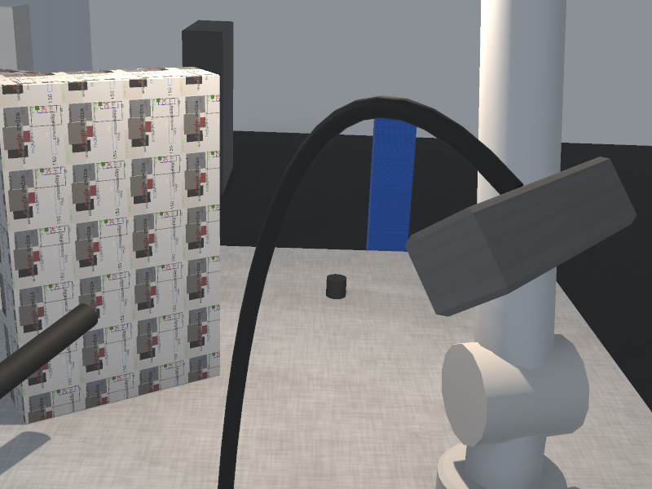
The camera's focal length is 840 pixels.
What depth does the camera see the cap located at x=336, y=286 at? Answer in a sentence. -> The cap located at x=336, y=286 lies at roughly 1.041 m from the camera.
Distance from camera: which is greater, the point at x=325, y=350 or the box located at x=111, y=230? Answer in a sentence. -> Measured from the camera, the farther of the point at x=325, y=350 and the box located at x=111, y=230 is the point at x=325, y=350.
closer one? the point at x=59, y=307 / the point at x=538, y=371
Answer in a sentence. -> Between the point at x=59, y=307 and the point at x=538, y=371, the one that comes first in depth is the point at x=538, y=371.
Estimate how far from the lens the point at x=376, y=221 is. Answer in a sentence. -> From the viewpoint of this photo, the point at x=376, y=221 is 2.095 m away.
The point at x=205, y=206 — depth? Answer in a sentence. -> The picture puts the point at x=205, y=206 at a depth of 0.783 m.
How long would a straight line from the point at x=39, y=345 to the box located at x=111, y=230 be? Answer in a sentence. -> Measured point to point, the point at x=39, y=345 and the box located at x=111, y=230 are 0.130 m apart.
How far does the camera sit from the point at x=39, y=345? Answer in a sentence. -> The estimated depth of the point at x=39, y=345 from the camera is 0.652 m.
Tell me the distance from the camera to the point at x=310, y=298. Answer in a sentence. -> The point at x=310, y=298 lies at roughly 1.045 m from the camera.
